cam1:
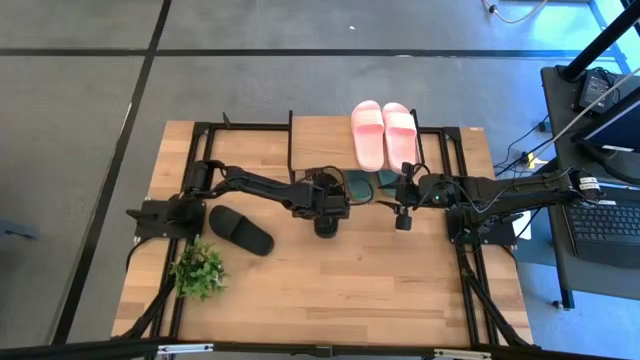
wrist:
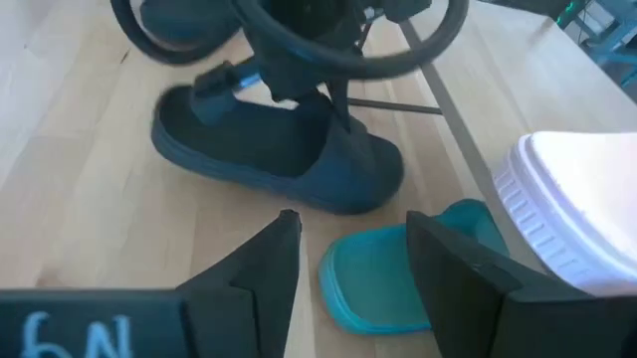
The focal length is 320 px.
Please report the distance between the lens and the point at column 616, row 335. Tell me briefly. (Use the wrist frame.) I'd say 37 mm.
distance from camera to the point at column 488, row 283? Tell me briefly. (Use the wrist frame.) It's 61 mm away.
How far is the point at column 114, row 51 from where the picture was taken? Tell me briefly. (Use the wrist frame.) The depth is 350 mm.
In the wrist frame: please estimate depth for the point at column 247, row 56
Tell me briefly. Its depth is about 403 mm.
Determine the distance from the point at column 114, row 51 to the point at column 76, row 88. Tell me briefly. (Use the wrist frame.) About 69 mm.
